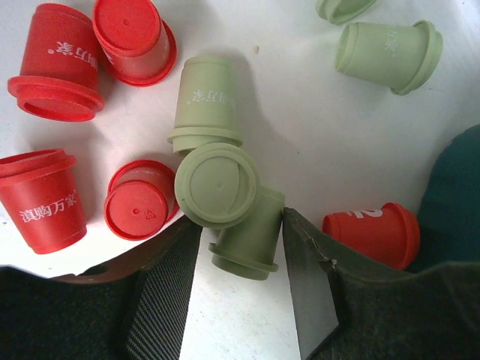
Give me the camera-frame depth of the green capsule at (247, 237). It's about 13.1 cm away.
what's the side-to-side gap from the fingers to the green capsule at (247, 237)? 0.8 cm right.
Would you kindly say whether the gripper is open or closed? The gripper is open, with its two dark fingers apart.
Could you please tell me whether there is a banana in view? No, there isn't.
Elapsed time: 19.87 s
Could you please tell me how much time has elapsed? 19.87 s
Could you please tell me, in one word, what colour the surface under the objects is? White
